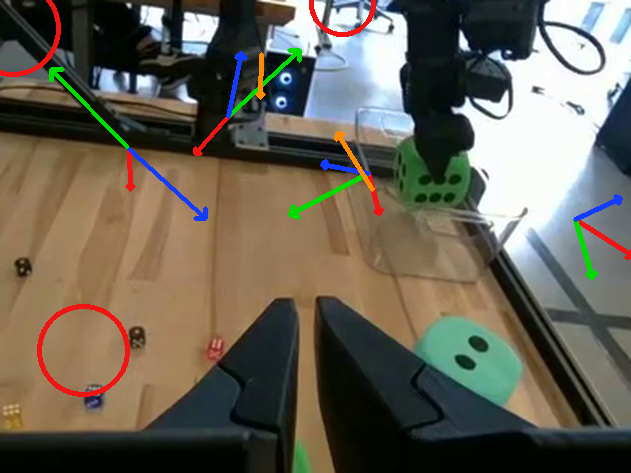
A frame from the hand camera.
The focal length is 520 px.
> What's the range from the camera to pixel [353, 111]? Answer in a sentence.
Pixel [353, 111] lies at roughly 318.4 cm from the camera.
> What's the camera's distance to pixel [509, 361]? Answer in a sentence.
Measured from the camera, pixel [509, 361] is 44.5 cm away.
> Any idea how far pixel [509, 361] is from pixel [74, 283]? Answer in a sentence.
The actual distance between pixel [509, 361] and pixel [74, 283] is close to 40.7 cm.
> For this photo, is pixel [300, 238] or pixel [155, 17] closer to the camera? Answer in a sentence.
Comparing pixel [300, 238] and pixel [155, 17], the smaller distance from the camera belongs to pixel [300, 238].
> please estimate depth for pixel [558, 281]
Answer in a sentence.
The camera sees pixel [558, 281] at a depth of 224.4 cm.
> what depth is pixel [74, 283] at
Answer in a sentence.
As far as I can tell, pixel [74, 283] is 50.8 cm from the camera.
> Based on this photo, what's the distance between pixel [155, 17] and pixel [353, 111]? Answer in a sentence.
The distance separating pixel [155, 17] and pixel [353, 111] is roughly 146.8 cm.
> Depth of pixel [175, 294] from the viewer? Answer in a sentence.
From the viewpoint of this photo, pixel [175, 294] is 52.8 cm away.
